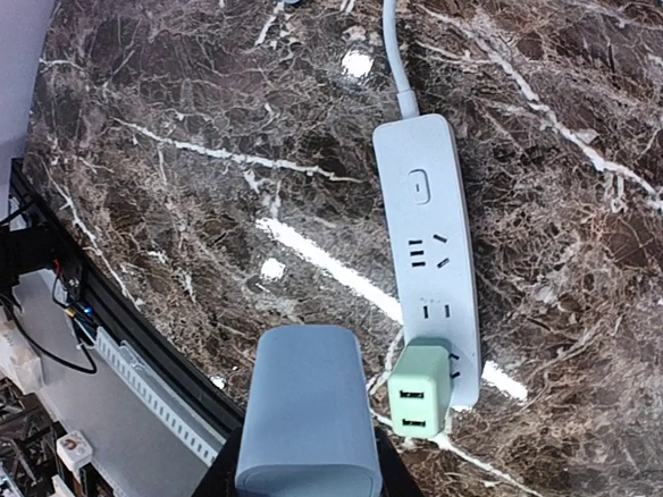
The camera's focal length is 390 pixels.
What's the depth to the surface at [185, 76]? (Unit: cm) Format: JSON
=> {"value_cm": 29.7}
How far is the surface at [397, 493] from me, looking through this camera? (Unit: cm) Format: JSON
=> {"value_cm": 6.4}
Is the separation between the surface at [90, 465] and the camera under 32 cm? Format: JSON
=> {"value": false}
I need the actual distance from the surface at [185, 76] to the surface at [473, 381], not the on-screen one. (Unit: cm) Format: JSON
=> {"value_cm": 32.1}
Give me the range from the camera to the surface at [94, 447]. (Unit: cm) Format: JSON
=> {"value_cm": 56.3}
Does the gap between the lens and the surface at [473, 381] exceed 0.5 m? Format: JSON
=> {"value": false}
